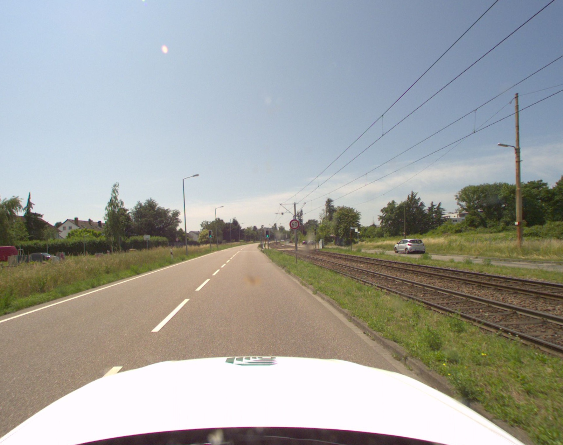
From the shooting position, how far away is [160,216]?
69746mm

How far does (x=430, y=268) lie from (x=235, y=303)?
13328 mm

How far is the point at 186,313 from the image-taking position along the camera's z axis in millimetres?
6171

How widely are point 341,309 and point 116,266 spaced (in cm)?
1351

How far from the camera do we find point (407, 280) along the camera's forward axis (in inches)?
488

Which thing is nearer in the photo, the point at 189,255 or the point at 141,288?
the point at 141,288

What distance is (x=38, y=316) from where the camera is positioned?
5.81m

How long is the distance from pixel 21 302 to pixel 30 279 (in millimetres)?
2517

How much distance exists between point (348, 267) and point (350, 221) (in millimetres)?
44464

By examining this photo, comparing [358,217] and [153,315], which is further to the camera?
[358,217]

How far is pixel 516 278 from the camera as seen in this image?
12.1m

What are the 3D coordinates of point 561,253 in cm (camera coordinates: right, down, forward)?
(1614, 186, 2005)

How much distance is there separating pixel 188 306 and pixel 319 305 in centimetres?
299

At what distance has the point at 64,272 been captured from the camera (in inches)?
432

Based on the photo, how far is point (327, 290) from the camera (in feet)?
27.1

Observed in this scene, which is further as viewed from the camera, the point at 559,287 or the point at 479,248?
the point at 479,248

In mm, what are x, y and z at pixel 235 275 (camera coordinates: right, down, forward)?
(-2107, 2327, 13435)

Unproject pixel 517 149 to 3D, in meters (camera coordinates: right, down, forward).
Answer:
(16.59, -5.04, 24.50)

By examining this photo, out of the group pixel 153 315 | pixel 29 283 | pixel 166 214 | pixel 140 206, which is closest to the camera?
pixel 153 315

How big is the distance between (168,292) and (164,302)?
4.74 feet

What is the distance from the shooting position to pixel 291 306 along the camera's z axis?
22.4 ft

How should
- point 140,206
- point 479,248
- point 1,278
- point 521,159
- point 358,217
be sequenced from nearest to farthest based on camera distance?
point 1,278, point 521,159, point 479,248, point 358,217, point 140,206

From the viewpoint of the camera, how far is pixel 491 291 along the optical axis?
32.0 ft
